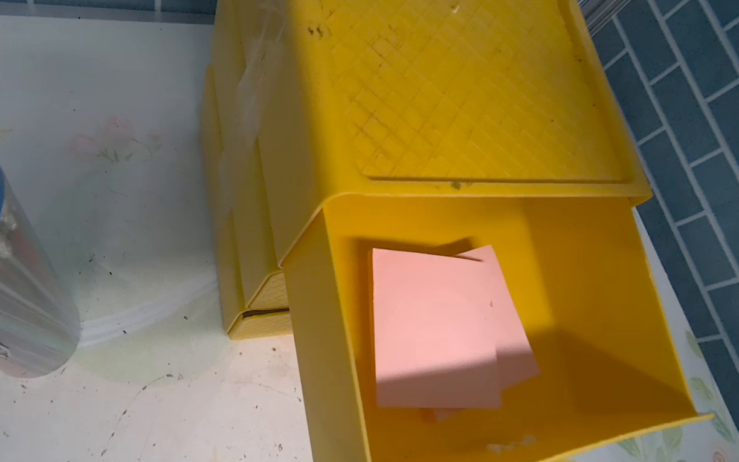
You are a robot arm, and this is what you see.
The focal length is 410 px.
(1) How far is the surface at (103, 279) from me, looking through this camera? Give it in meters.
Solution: About 0.296m
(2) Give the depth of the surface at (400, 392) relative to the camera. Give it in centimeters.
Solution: About 19.8cm
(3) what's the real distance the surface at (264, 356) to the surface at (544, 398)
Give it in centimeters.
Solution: About 20.9cm
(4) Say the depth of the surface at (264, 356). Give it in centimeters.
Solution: About 33.6cm
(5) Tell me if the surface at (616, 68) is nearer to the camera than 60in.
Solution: Yep
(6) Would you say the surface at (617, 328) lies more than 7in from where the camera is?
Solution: Yep
